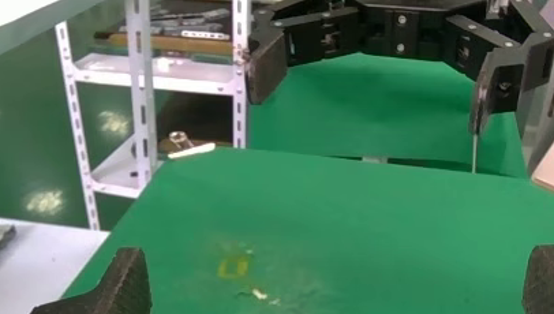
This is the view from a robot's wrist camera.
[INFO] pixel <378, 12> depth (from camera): 33.1cm
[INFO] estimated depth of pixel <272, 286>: 63.1cm
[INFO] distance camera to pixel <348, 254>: 68.8cm
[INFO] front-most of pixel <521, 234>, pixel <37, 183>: Pixel <521, 234>
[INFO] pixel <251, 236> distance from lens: 71.2cm
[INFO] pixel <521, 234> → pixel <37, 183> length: 213.3cm
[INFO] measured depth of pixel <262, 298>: 61.2cm
